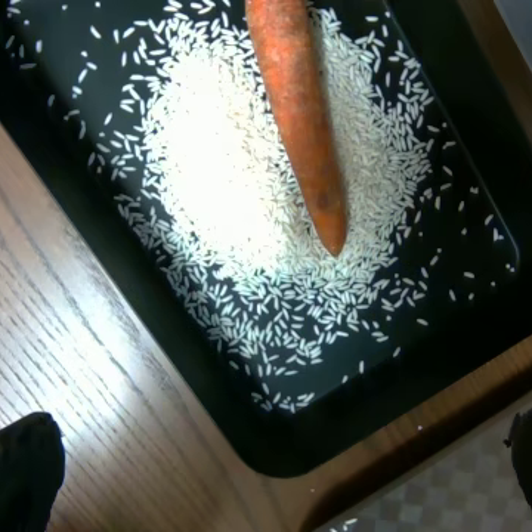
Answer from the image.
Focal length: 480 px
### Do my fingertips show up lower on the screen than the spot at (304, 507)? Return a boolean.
False.

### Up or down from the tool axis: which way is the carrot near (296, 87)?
The gripper should go up.

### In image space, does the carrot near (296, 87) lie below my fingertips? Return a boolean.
False.

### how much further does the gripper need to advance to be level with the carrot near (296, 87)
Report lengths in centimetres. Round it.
Close to 16 centimetres.

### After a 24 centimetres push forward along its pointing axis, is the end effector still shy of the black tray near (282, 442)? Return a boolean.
False

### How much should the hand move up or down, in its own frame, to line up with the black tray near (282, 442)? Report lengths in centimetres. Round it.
You'd move 12 centimetres down.

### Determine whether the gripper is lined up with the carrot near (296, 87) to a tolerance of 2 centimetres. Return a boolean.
False

